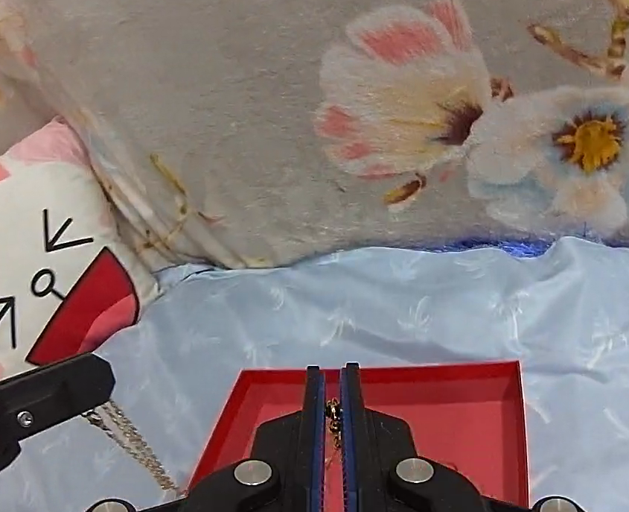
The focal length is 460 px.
Need the closer of the point at x=330, y=130 and the point at x=22, y=159 to the camera. Reply in plain English. -> Of the two, the point at x=330, y=130 and the point at x=22, y=159, the one nearest the camera is the point at x=330, y=130.
Depth-wise, which is further back, the point at x=519, y=130 or the point at x=124, y=237? Reply in plain English. -> Comparing how far the point at x=519, y=130 and the point at x=124, y=237 are from the camera, the farther is the point at x=124, y=237.
From where the camera sits, does the point at x=68, y=168 lie nearer than the point at x=470, y=71? (yes/no) -> No
What depth does the camera see the point at x=138, y=486 at? Reply in plain English. -> From the viewpoint of this photo, the point at x=138, y=486 is 0.377 m away.
